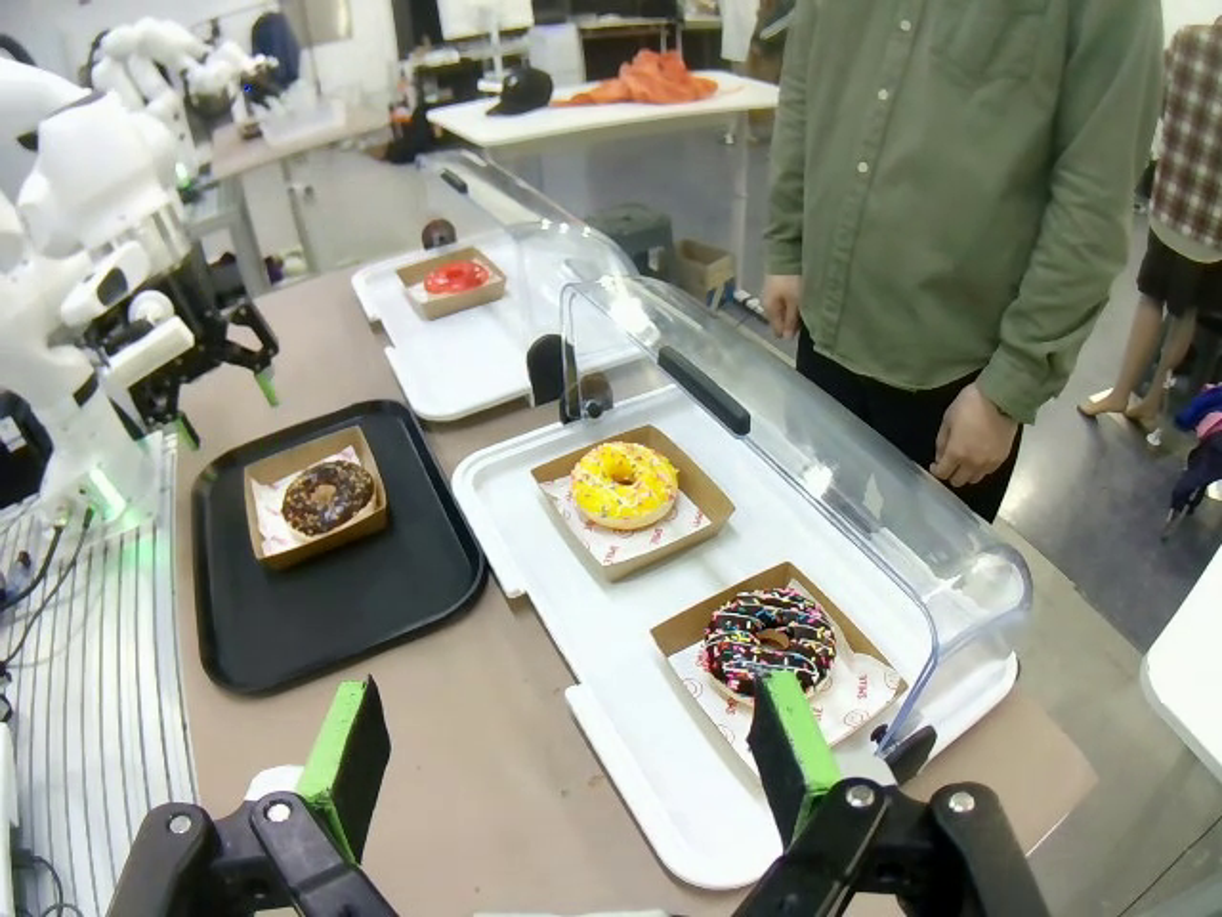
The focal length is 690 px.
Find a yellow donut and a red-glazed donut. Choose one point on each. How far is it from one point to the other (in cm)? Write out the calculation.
Yellow donut: at (625, 486), depth ≈ 61.1 cm
Red-glazed donut: at (461, 276), depth ≈ 94.6 cm
Offset in the image plane ≈ 37.0 cm
Depth offset = 94.6 − 61.1 = 33.5 cm
Distance = √(offset in the image plane² + depth offset²) = √(37.0² + 33.5²) = 49.9 cm
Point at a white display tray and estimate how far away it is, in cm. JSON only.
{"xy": [694, 797], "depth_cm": 41.7}
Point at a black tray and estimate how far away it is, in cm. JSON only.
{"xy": [277, 629], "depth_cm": 53.7}
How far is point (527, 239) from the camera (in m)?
0.665
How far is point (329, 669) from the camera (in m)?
0.503
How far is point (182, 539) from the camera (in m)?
0.616
